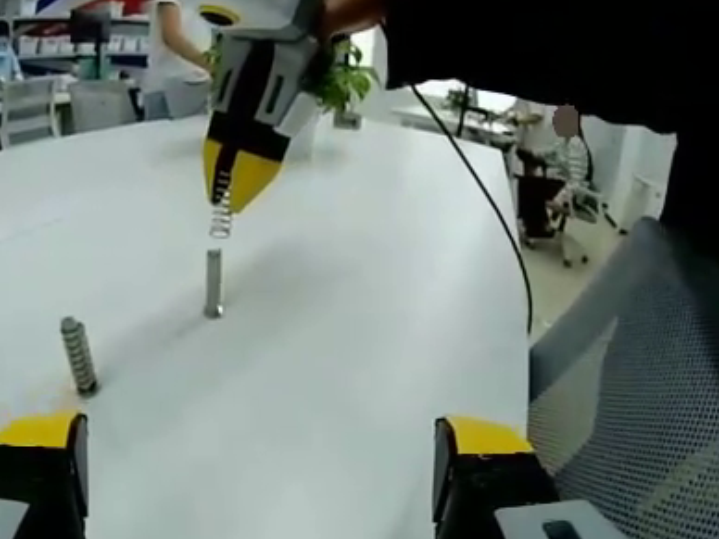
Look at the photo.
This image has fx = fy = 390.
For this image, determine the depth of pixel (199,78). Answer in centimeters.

133.8cm

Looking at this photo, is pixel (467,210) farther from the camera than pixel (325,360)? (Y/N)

Y

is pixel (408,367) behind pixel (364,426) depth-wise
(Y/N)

Y

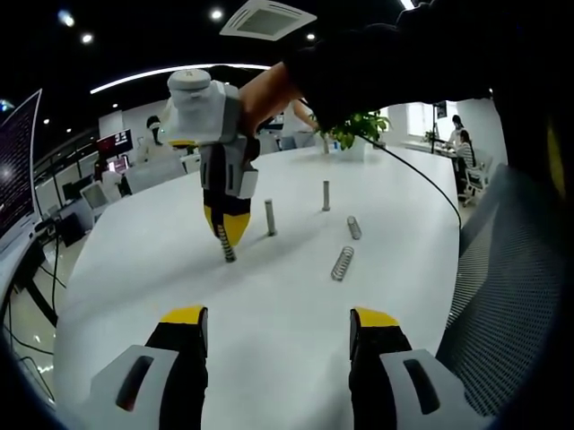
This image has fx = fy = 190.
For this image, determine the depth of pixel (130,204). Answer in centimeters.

60.8cm

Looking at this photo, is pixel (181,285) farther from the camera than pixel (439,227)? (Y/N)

N

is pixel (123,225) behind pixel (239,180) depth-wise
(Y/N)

Y

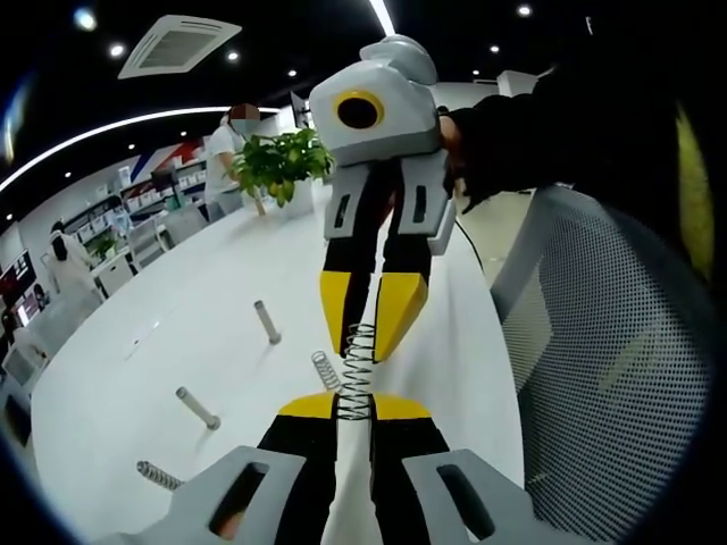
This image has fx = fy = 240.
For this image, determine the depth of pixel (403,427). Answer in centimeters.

7.3cm

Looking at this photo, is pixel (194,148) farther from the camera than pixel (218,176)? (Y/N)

Y

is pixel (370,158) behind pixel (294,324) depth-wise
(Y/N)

N

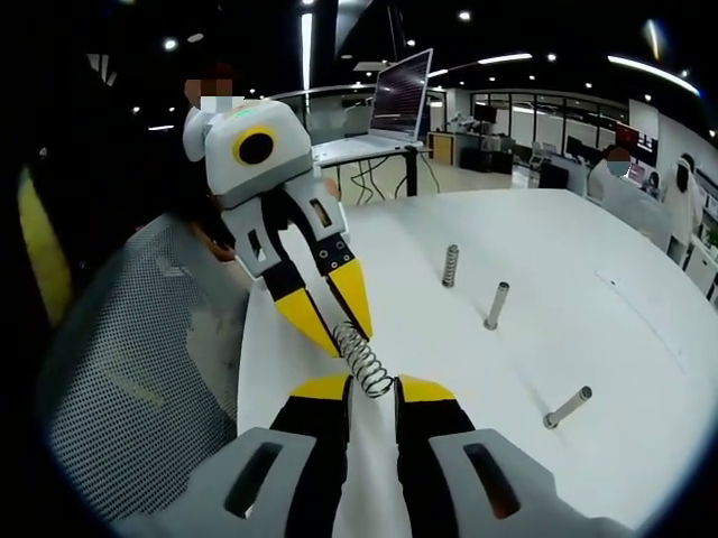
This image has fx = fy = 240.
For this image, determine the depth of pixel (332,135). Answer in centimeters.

507.7cm

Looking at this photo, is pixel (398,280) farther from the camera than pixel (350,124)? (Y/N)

N

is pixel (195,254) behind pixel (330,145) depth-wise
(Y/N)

N

